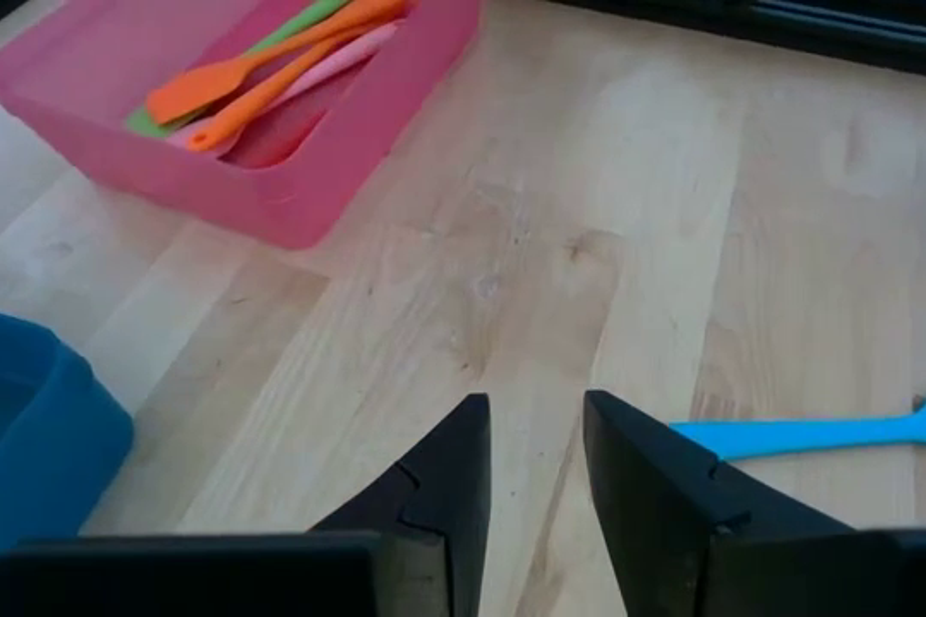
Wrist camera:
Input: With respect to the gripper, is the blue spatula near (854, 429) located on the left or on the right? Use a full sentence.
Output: The side of the gripper that the blue spatula near (854, 429) is on is the right.
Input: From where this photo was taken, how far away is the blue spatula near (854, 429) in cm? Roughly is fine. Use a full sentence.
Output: Relative to the camera, the blue spatula near (854, 429) sits at a depth of 24 centimeters.
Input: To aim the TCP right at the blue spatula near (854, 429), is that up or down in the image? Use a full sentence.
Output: To be aimed dead at the blue spatula near (854, 429), I should move in my camera view down.
